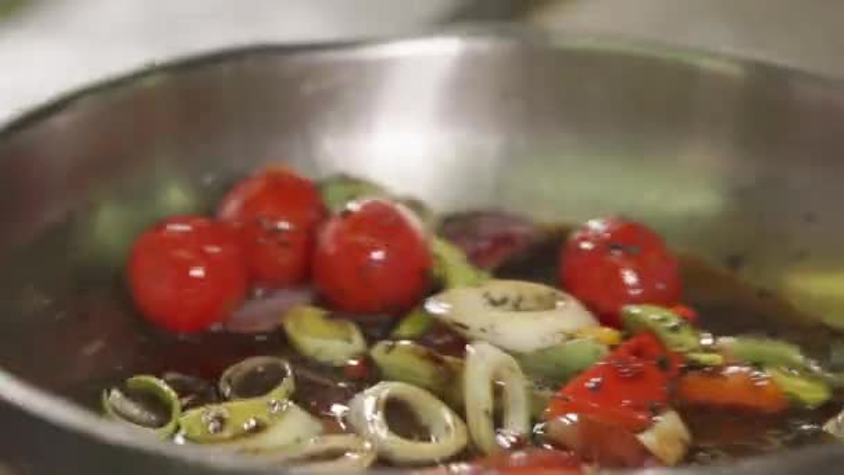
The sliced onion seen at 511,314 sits 0.461 m from the camera.
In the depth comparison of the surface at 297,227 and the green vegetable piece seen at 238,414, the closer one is the green vegetable piece seen at 238,414.
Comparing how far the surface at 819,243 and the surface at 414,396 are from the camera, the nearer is the surface at 414,396.
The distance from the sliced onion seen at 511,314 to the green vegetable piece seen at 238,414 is 0.070 m.
